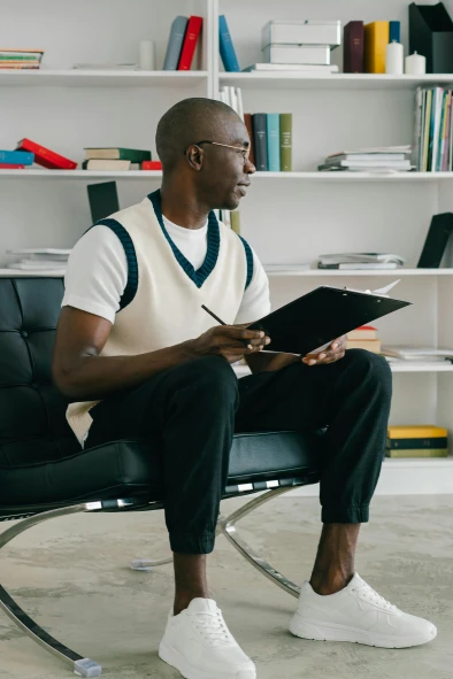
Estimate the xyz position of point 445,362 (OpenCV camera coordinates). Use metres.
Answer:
(0.81, 0.08, 4.04)

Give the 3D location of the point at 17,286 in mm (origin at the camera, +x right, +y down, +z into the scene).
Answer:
(-480, -122, 2506)

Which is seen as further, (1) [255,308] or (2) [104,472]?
(1) [255,308]

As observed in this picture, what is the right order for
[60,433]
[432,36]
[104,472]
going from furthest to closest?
1. [432,36]
2. [60,433]
3. [104,472]

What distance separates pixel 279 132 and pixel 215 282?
5.62 feet

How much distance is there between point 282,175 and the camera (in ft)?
12.8

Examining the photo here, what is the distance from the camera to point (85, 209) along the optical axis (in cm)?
411

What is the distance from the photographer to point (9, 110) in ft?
13.4

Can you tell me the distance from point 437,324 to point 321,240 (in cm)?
56

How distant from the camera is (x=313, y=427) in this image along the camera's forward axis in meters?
2.26

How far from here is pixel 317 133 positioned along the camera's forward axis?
166 inches

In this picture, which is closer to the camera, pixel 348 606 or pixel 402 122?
pixel 348 606

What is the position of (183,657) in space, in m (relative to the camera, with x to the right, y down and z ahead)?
(-0.08, 0.58, 2.01)

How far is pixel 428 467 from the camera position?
4.01m

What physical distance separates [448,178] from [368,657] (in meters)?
2.39

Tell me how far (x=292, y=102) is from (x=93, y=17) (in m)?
0.82

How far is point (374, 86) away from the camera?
13.7ft

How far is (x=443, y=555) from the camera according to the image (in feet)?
9.92

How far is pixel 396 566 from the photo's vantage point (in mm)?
2881

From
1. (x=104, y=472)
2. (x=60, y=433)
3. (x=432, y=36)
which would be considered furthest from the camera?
(x=432, y=36)

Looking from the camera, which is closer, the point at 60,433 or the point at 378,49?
the point at 60,433

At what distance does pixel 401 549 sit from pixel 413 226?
160 cm

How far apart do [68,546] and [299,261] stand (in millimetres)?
1624
